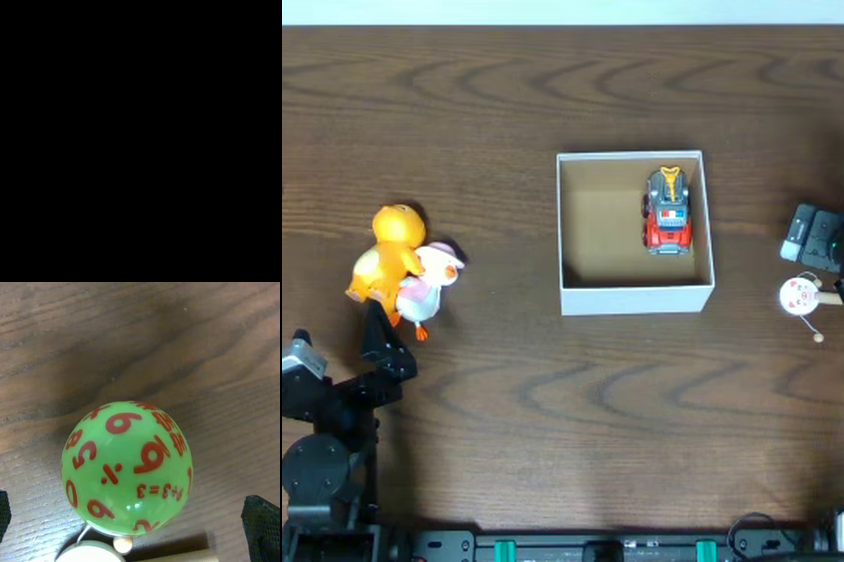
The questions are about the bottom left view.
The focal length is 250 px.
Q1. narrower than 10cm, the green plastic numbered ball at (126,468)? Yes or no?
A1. yes

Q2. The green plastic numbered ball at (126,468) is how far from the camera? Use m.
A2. approx. 0.098m

